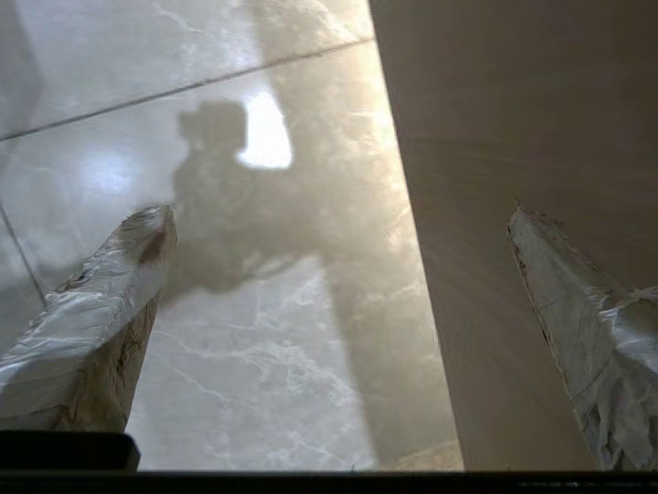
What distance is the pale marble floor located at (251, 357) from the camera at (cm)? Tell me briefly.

Looks like 56.8 centimetres.

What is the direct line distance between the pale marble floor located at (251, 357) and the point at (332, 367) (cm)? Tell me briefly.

roughly 10.9 centimetres

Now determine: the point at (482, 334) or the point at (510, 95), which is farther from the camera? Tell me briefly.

The point at (482, 334) lies farther out.

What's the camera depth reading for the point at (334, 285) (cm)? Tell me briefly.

It's roughly 56.7 centimetres from the lens.

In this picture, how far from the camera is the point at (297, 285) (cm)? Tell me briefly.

Depth: 55.7 centimetres.

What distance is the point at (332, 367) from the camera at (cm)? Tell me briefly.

Close to 59.2 centimetres.

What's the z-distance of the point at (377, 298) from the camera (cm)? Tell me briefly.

I'd say 58.2 centimetres.

